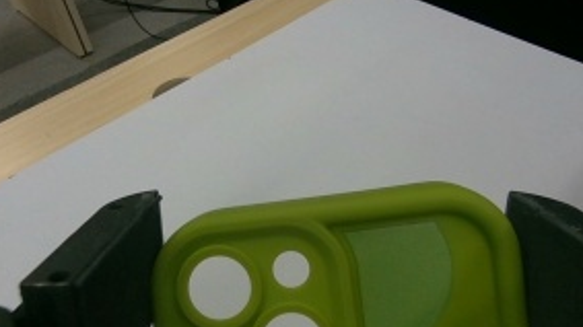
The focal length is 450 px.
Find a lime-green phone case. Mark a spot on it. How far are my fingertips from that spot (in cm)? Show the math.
Where the fingertips would meet: pixel (332, 214), depth ≈ 11.4 cm
Lime-green phone case: pixel (340, 323), depth ≈ 8.3 cm
Ahead = object depth − fingertip depth = 8.3 − 11.4 = -3.1 cm
Right of the fingertips ≈ -0.1 cm
Down from the fingertips ≈ 1.8 cm
Total distance = √(ahead² + right² + down²) = √((-3.1)² + (-0.1)² + 1.8²) = 3.6 cm
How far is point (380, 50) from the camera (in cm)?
40.5
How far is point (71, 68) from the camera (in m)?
1.54
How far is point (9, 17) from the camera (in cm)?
180.0
